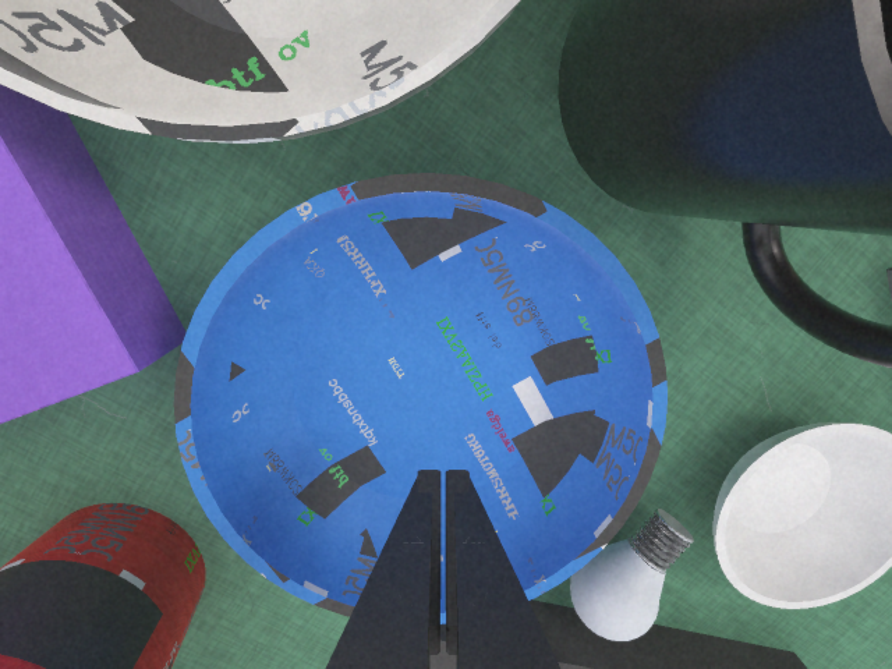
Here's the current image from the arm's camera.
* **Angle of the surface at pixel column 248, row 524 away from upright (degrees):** 5
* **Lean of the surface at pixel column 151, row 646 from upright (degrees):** 3
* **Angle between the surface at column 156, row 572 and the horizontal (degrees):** 86
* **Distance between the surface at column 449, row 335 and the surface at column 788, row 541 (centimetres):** 17.2
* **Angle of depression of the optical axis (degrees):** 74
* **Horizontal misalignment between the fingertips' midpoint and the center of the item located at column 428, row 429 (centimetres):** 0.6
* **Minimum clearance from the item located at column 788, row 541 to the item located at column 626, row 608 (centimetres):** 0.8
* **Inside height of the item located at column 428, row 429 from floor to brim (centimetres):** 3.4
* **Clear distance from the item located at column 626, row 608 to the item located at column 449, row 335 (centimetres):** 2.5
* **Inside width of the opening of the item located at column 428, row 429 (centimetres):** 13.7
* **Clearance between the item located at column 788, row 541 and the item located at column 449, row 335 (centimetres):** 4.3
